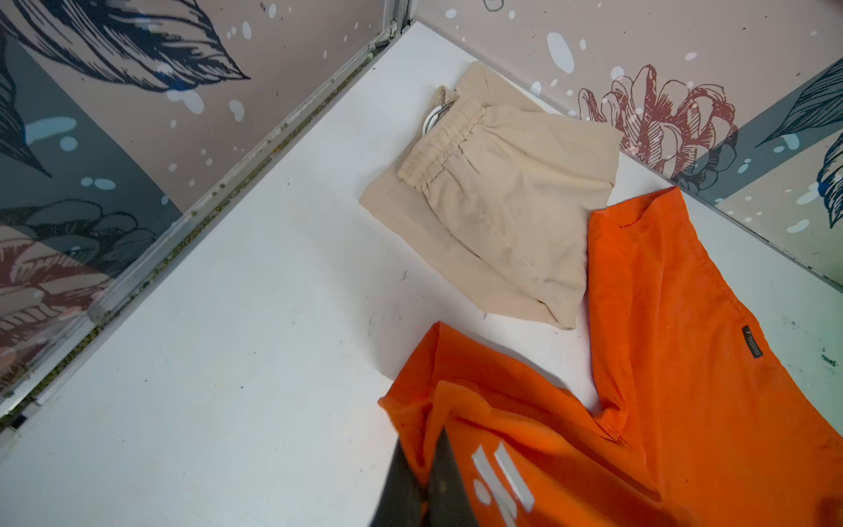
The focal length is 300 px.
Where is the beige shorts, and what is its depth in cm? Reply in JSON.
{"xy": [490, 193], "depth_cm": 32.8}
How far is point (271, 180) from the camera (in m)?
0.328
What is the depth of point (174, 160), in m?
0.295
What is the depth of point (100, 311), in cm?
29.2
